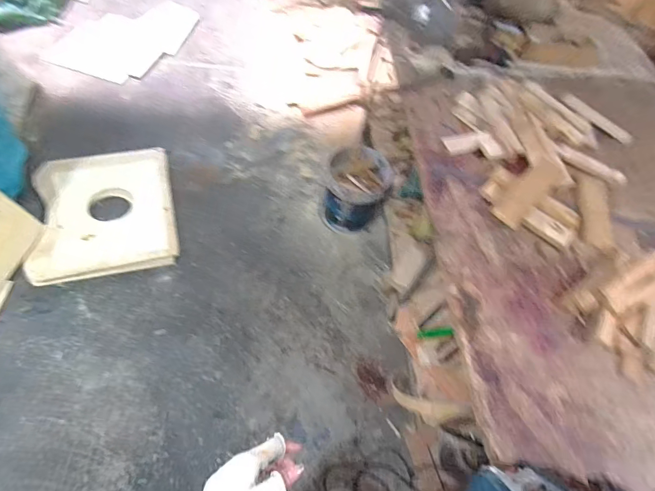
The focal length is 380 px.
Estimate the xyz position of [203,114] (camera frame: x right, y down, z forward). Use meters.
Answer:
(-0.635, -0.670, 1.931)

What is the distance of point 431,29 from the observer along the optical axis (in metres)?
1.309

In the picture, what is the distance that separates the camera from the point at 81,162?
1603 mm

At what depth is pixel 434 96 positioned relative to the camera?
1.206 metres

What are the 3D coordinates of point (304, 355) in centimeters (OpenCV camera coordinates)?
(-8.9, 42.0, 143.0)

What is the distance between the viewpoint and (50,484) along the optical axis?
1144 mm

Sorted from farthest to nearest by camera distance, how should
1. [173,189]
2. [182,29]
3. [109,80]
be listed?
[182,29] → [109,80] → [173,189]

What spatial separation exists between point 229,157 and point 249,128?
0.672 feet

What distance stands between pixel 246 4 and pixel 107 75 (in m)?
1.052

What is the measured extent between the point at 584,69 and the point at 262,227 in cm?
141.2

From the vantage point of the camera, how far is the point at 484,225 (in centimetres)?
94.0

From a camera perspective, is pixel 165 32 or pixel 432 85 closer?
pixel 432 85

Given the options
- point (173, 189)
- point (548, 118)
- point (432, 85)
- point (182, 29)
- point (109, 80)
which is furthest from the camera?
point (182, 29)

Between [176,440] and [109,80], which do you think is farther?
[109,80]

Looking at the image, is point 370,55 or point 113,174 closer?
point 113,174

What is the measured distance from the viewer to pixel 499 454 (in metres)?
0.664

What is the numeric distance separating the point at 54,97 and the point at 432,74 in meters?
1.726

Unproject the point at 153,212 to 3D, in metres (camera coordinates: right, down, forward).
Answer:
(-0.746, -0.139, 1.612)

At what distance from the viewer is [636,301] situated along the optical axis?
82.0 centimetres

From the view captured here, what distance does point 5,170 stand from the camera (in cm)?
147.7

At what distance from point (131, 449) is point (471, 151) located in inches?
54.95

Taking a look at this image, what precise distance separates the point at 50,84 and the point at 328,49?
1437 mm

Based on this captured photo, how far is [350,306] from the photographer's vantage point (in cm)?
157.9
